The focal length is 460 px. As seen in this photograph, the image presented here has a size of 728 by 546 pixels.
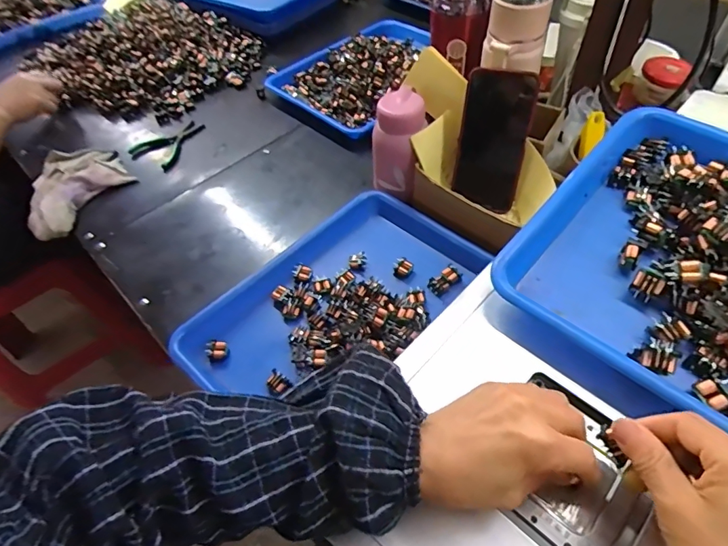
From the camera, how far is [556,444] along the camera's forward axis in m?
0.24

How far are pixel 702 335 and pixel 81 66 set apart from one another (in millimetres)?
1065

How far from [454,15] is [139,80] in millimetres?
598

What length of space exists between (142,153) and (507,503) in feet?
2.50

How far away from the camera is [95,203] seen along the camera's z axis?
67.7 cm

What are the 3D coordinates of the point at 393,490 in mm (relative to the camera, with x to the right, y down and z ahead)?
(15, 113, 239)

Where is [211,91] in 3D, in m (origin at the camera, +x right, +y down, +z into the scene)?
(-0.287, -0.343, 0.868)

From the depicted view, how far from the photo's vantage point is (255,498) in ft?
0.80

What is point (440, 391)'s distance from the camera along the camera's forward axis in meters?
0.33

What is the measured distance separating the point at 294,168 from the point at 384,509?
0.56m

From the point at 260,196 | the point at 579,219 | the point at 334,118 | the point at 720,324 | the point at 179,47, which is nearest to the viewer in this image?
the point at 720,324

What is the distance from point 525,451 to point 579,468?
0.124 ft

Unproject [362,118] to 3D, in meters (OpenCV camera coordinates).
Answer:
(-0.002, -0.251, 0.748)

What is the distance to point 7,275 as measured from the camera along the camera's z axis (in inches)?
34.71

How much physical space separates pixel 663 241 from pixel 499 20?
0.30 metres

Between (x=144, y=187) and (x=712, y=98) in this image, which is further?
(x=144, y=187)

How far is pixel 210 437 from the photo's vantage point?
0.823 feet

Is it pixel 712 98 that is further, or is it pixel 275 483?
pixel 712 98

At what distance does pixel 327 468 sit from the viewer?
9.55 inches

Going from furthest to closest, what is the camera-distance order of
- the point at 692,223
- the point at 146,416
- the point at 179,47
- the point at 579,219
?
the point at 179,47
the point at 579,219
the point at 692,223
the point at 146,416

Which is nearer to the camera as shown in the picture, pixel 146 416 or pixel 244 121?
pixel 146 416

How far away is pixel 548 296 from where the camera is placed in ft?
1.19

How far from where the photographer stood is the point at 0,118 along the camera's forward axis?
2.468 ft
